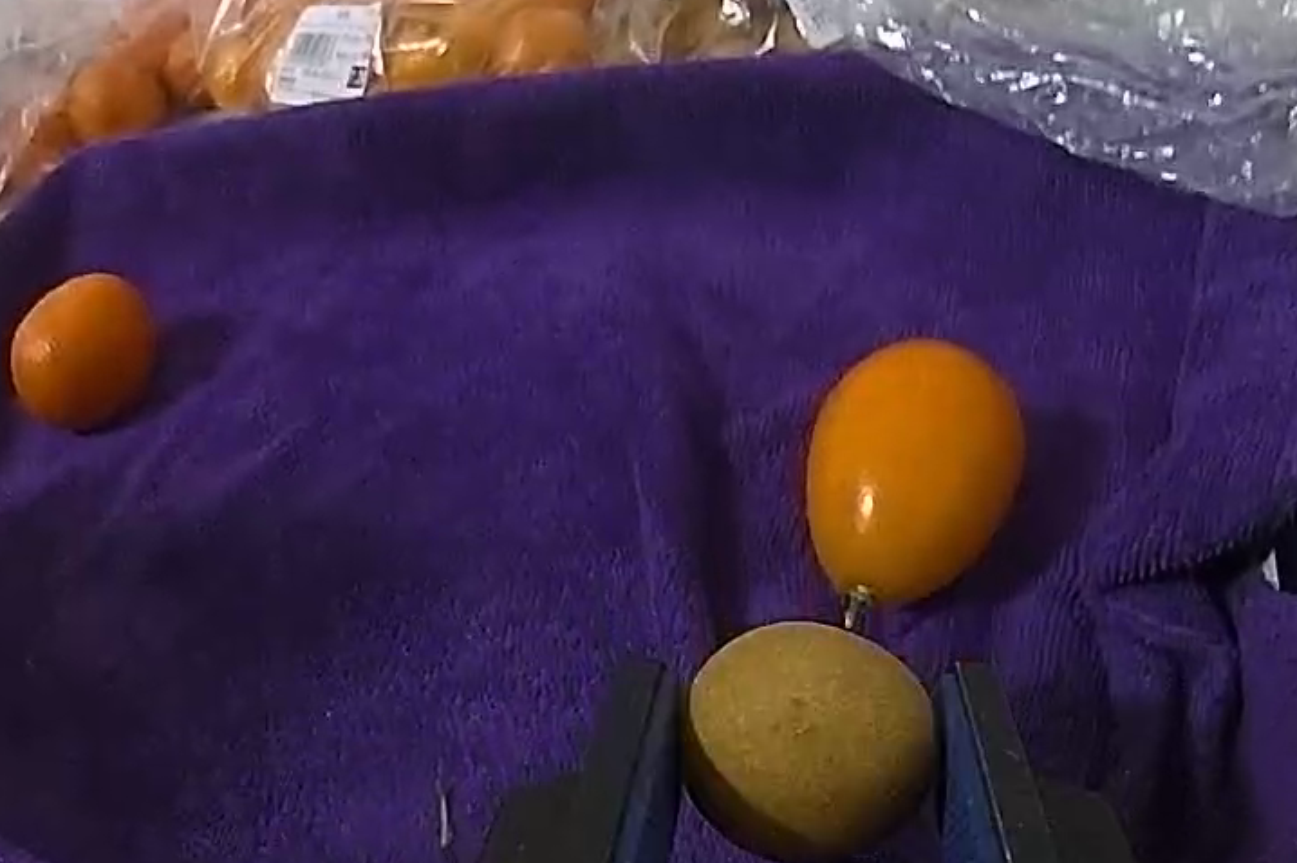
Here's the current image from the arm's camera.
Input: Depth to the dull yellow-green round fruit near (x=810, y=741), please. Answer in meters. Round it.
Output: approximately 0.11 meters
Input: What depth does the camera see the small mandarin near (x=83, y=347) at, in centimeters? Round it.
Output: approximately 22 centimeters
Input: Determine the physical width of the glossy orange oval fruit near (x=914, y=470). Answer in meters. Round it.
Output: approximately 0.03 meters
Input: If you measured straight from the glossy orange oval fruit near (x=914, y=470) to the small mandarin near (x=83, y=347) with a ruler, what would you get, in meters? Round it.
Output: approximately 0.20 meters
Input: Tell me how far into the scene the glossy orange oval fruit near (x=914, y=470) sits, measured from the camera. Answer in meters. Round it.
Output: approximately 0.16 meters
